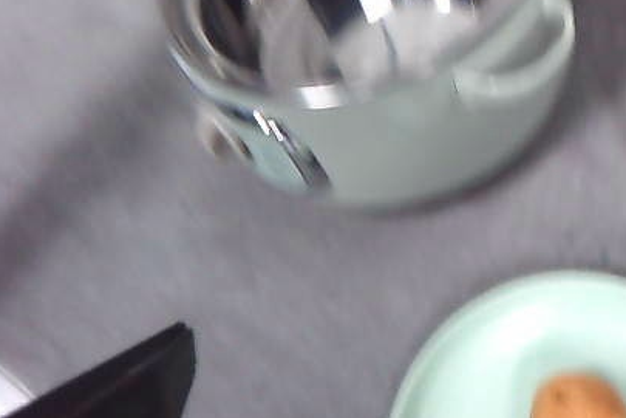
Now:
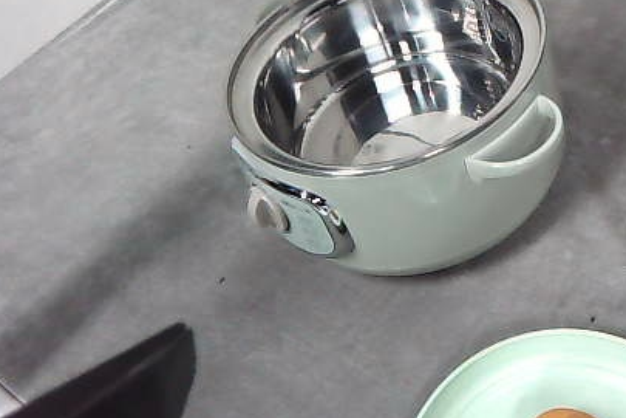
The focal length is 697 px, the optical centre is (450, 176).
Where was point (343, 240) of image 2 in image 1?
[316, 177]
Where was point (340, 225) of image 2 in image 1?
[312, 160]
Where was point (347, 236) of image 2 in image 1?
[319, 172]
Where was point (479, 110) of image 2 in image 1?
[473, 5]
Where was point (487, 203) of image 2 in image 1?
[482, 131]
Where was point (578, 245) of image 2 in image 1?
[589, 166]
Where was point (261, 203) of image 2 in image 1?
[218, 135]
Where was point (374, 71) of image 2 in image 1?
out of view
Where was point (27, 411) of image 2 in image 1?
on the gripper
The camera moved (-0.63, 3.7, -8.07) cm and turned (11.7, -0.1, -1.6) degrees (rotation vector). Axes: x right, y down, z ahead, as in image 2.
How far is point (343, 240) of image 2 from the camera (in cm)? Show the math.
Same point in image 1: (316, 177)
Lens distortion: small
Without the rotation = (316, 177) rotated by (-11.7, 0.1, 1.6) degrees = (312, 317)
Parallax in y = 317 − 240 = 77 px
Pixels from centre = 317 − 176 = 141 px
Depth = (focal length × move down − pixels from centre × move ahead) / parallax = (697 × 3.7 − 141 × (-8.07)) / 77 = (2578.9 − (-1137.87)) / 77 = 3716.77 / 77 = 48.3 cm
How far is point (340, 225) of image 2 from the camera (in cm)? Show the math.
Same point in image 1: (312, 160)
Lens distortion: small
Without the rotation = (312, 160) rotated by (-11.7, 0.1, 1.6) degrees = (310, 300)
Parallax in y = 300 − 225 = 75 px
Pixels from centre = 300 − 176 = 124 px
Depth = (focal length × move down − pixels from centre × move ahead) / parallax = (697 × 3.7 − 124 × (-8.07)) / 75 = (2578.9 − (-1000.68)) / 75 = 3579.58 / 75 = 47.7 cm
